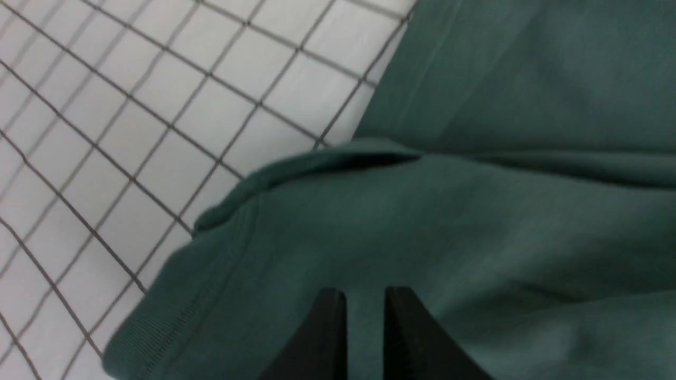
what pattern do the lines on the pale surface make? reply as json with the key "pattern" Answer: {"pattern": "grid"}
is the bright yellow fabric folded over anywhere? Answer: yes, but it's dark green, not yellow
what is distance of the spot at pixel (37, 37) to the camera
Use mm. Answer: Somewhere near 377 mm.
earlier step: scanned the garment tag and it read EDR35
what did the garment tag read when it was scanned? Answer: EDR35
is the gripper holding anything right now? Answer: no clear grip, just over the fabric
